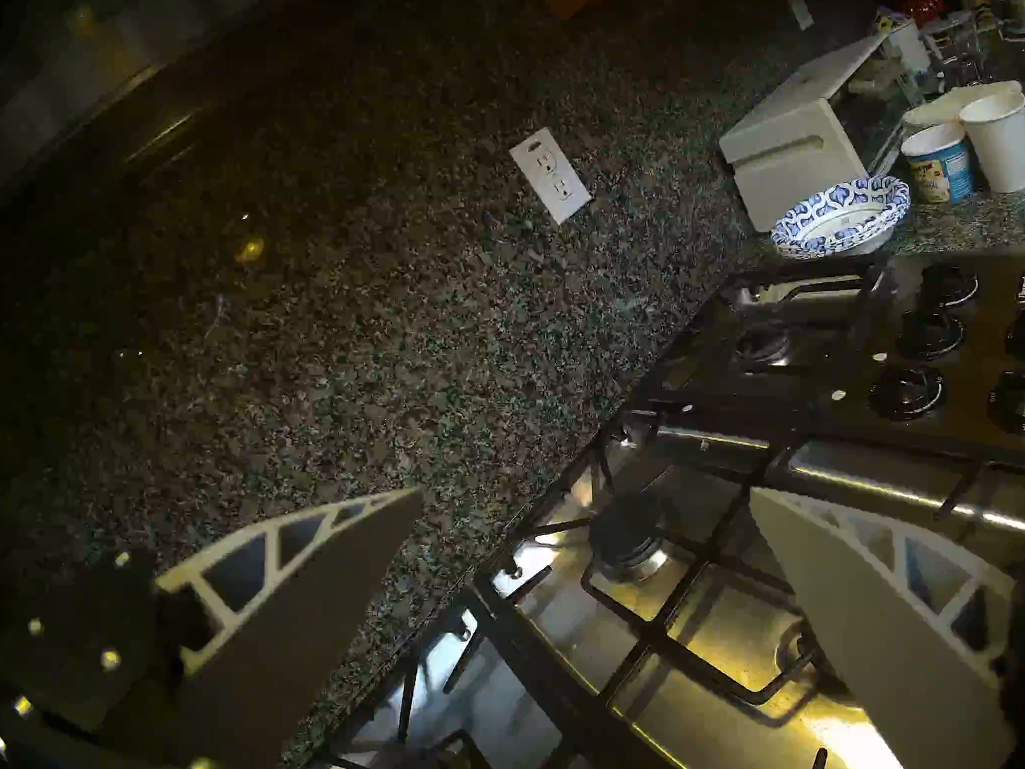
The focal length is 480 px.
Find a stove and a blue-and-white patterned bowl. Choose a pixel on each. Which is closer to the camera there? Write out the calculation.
Stove: at (630, 663), depth: about 34.0 cm
Blue-and-white patterned bowl: at (860, 227), depth: about 54.7 cm
Compare the depths: 34.0 < 54.7
Answer: stove
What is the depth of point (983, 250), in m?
0.48
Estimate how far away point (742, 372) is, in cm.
55.0
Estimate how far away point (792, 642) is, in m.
0.31
